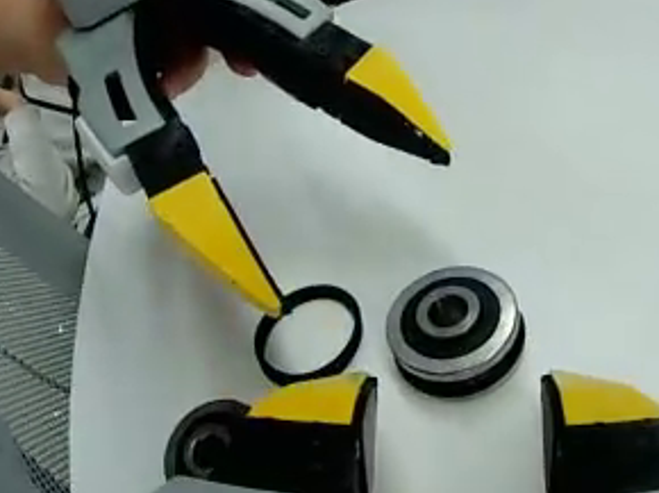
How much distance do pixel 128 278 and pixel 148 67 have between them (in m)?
0.142

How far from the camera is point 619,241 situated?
155 millimetres

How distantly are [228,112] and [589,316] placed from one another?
1.099 feet

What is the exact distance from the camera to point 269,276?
146 millimetres

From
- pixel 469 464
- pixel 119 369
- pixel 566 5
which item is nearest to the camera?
pixel 469 464

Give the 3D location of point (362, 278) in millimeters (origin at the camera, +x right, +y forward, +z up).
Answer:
(13, 197, -13)

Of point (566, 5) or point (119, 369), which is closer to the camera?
point (119, 369)

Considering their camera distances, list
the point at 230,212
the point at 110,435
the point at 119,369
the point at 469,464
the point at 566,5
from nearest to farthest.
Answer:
the point at 469,464 < the point at 230,212 < the point at 110,435 < the point at 119,369 < the point at 566,5

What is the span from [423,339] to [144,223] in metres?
0.224

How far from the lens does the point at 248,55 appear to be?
186 mm

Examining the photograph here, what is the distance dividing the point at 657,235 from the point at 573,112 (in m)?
0.100

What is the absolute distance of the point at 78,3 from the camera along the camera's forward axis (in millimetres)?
141

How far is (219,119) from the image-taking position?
0.391 metres

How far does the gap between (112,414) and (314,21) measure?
0.617ft

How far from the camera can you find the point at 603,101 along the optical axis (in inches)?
8.55

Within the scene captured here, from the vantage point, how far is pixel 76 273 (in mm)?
310

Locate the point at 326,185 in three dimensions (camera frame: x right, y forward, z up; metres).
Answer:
(-0.002, 0.257, 0.033)

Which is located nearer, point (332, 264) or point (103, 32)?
point (103, 32)

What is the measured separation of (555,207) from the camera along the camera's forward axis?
18.1 cm

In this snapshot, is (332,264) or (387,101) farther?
(332,264)

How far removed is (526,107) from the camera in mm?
240

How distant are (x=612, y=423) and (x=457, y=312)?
0.066m

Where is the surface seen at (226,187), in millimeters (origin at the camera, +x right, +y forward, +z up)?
(-66, 298, 35)
